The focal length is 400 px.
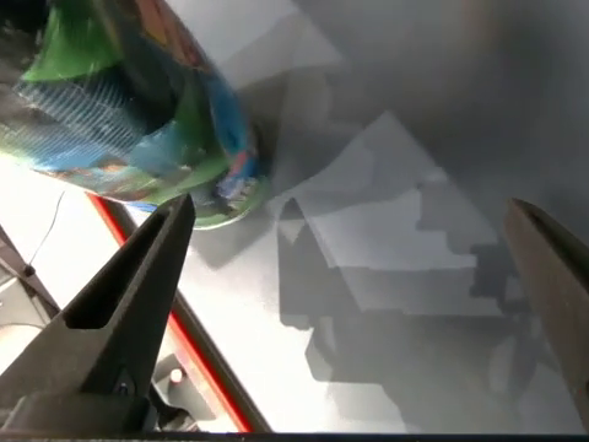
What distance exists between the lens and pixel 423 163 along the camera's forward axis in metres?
0.20

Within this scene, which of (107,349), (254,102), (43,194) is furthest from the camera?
(43,194)

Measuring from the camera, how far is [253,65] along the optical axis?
0.740 ft

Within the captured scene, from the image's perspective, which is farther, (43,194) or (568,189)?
(43,194)

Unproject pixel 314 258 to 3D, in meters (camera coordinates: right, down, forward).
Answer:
(0.010, 0.019, 0.205)

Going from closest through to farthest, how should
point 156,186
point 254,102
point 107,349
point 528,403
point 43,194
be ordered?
1. point 107,349
2. point 156,186
3. point 528,403
4. point 254,102
5. point 43,194

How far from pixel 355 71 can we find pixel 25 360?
19.5cm

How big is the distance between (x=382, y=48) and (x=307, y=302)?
0.467 feet

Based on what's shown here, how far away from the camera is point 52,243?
1.217ft

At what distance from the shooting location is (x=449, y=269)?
19.2 cm

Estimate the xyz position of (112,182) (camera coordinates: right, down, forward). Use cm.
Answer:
(-5.2, -1.1, 11.8)

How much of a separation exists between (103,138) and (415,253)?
149 mm

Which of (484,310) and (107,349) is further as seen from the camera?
(484,310)

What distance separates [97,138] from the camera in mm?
97

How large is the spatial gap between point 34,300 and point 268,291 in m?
0.26

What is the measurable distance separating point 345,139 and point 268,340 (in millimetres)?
112

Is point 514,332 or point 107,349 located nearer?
point 107,349

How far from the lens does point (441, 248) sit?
19.5 cm

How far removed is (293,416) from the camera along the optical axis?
0.19 metres

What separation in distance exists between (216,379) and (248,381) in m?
0.02

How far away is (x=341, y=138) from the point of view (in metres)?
0.21

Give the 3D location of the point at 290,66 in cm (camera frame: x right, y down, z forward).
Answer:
(-0.2, -8.5, 22.2)

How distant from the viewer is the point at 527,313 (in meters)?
0.18
